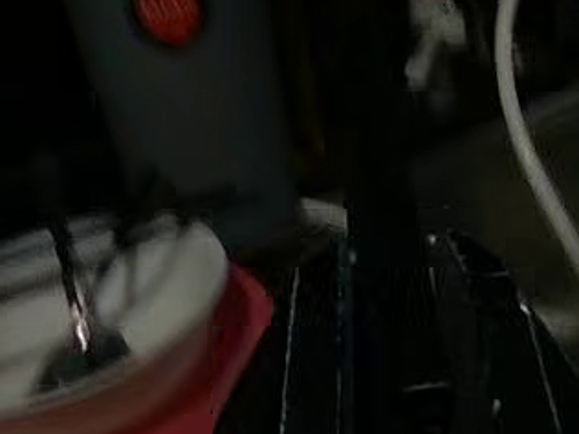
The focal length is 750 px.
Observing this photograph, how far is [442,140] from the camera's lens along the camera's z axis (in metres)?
0.586

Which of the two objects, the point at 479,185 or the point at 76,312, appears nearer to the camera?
the point at 76,312

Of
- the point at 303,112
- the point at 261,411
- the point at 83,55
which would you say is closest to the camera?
the point at 261,411

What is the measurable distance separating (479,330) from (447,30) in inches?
21.51

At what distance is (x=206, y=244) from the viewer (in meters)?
0.365

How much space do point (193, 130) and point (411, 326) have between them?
36.2 centimetres

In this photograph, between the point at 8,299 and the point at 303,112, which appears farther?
the point at 303,112

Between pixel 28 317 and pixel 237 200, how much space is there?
0.119 metres

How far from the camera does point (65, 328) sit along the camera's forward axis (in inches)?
14.41

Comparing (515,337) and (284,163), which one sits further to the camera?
(284,163)

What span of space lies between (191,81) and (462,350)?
14.23 inches

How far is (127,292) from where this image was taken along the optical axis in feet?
1.244

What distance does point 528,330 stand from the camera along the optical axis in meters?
0.080

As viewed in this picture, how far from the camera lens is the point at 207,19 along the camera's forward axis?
16.14 inches

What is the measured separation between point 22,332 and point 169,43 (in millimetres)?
169

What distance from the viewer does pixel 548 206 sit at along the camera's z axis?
454 mm

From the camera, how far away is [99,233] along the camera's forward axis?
39.9cm

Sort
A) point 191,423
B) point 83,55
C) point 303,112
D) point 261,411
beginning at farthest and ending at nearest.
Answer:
point 303,112, point 83,55, point 191,423, point 261,411

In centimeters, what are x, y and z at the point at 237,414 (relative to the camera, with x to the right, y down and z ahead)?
(-0.5, 1.9, 7.4)

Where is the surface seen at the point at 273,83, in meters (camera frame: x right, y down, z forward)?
(-0.010, -0.084, 0.457)

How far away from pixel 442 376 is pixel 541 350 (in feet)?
0.038

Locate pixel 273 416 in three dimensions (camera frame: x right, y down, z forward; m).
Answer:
(-0.002, 0.019, 0.073)

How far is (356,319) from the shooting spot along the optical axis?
83mm
